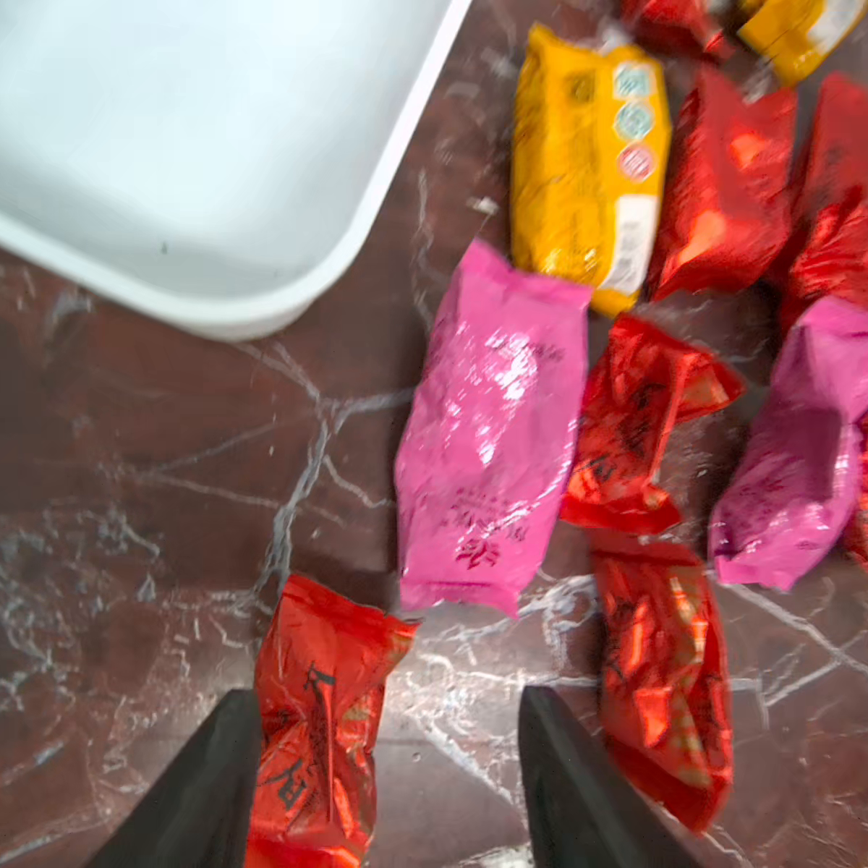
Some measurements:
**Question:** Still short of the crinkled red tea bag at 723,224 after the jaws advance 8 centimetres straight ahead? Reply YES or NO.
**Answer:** YES.

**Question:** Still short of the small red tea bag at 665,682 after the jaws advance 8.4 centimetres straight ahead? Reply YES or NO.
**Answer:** NO.

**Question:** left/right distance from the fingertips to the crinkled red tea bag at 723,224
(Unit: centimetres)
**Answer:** Right 15.4 centimetres.

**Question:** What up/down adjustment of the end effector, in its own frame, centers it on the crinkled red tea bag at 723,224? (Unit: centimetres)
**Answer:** Up 6.7 centimetres.

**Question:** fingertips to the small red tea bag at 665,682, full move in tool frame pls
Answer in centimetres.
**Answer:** Right 11.0 centimetres, down 8.1 centimetres, forward 6.7 centimetres.

